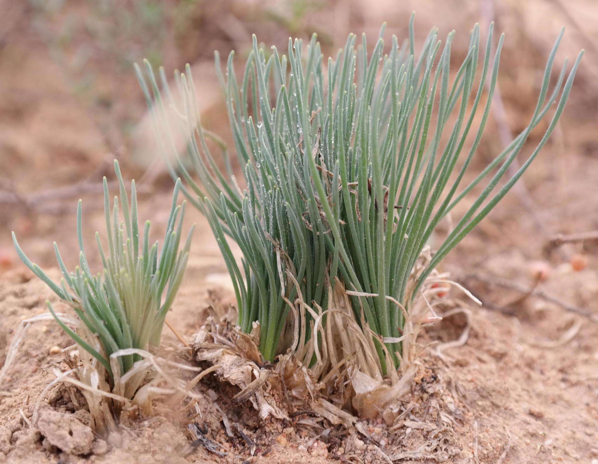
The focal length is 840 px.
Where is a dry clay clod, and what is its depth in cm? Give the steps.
Pixel: (66, 432)
Endpoints: (39, 417), (91, 447)
Apparent span = sqrt((91 - 39)**2 + (447 - 417)**2) = 60 px
Actual span ~ 1.6 cm
Distance = focal length * actual span / apparent span = 840 * 1.6 / 60 = 22.4 cm
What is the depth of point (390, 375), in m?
0.254
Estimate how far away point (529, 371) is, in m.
0.310
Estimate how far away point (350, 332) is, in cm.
24.9
